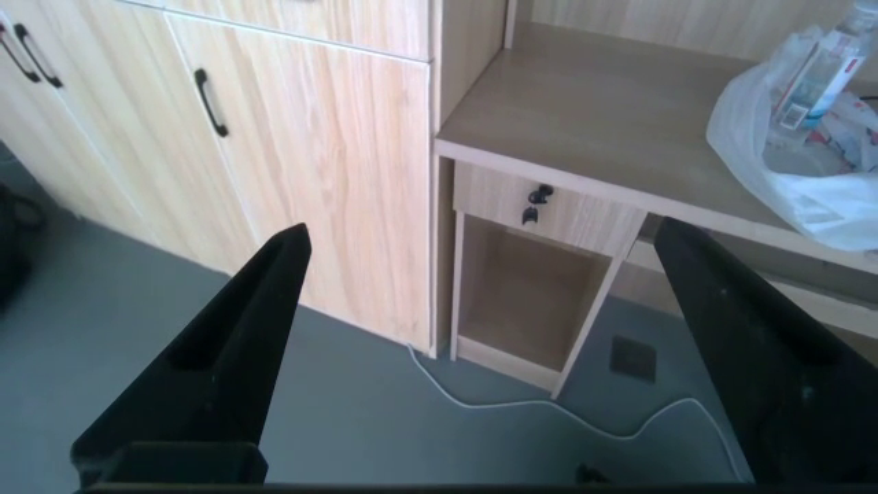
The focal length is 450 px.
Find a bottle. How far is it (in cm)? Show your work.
Location: (840, 52)
Endpoints: (806, 59), (844, 86)
Apparent size = √((844 − 806)² + (86 − 59)²) = 47 px
True size ≈ 5.1 cm
Distance = focal length × true size ÷ apparent size = 450 × 5.1 ÷ 47 = 48.8 cm
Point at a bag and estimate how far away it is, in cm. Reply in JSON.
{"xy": [827, 205], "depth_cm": 43.1}
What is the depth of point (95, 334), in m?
1.019
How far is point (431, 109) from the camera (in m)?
0.562
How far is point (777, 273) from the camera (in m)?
0.563
